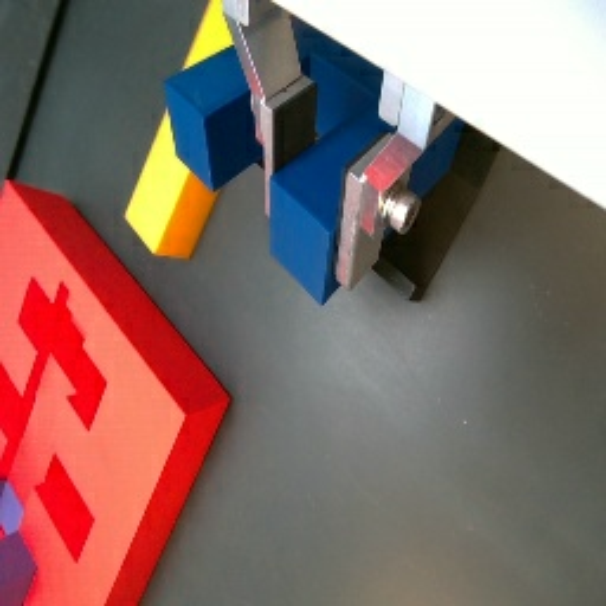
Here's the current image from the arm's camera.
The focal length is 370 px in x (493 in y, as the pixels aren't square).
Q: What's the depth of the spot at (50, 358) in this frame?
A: 296 millimeters
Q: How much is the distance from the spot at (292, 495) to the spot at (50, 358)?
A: 210 millimeters
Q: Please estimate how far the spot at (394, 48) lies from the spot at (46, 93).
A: 421 millimeters
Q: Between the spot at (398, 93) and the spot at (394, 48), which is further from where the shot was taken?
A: the spot at (398, 93)
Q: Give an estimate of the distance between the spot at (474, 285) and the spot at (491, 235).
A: 23 millimeters
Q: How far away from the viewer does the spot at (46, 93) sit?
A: 370 millimeters
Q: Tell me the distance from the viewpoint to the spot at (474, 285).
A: 211 millimeters
